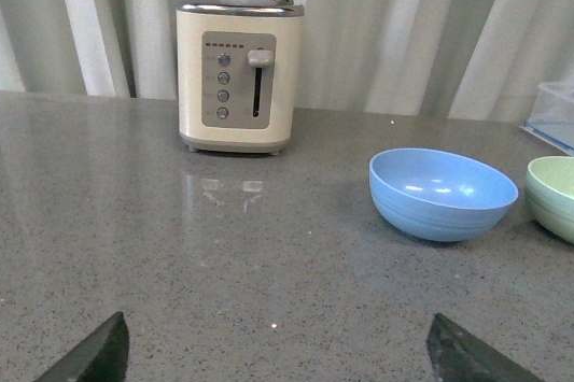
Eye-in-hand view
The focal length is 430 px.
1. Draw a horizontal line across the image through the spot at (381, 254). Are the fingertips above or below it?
Below.
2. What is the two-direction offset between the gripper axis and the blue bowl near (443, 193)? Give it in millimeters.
Right 225mm, down 125mm.
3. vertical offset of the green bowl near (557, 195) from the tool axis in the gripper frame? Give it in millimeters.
Down 95mm.
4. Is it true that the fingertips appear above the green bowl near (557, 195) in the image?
No.
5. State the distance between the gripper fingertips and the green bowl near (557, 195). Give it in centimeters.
42.2cm.
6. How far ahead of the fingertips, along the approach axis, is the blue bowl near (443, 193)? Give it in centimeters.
35.9cm.
